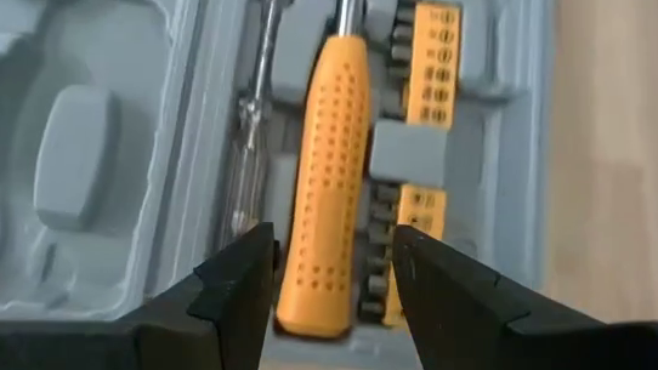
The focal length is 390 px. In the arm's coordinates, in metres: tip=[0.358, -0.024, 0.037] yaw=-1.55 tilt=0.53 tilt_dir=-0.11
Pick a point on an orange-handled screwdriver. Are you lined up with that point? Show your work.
Orange-handled screwdriver: pixel (323, 181)
Spot straight below the gripper: (327, 241)
Gap right in the picture ≈ -0.001 m
Gap up in the picture ≈ 0.021 m
Picture right, in the arm's axes = (cos(yaw), sin(yaw)) = (cos(-1.55), sin(-1.55)) = (0.021, -1.000)
Picture up, in the arm's axes = (-sin(yaw), cos(yaw)) = (1.000, 0.021)
Move = gap right × picture right + gap up × picture up = -0.001 × (0.021, -1.000) + 0.021 × (1.000, 0.021) = (0.021, 0.001) m
Goal = tip + move = (0.358, -0.024) + (0.021, 0.001) = (0.379, -0.023) m
Distance to move = √(0.021² + 0.001²) = 0.021 m
Lined up (within 0.02 m)? 0.021 ≥ 0.02, so no
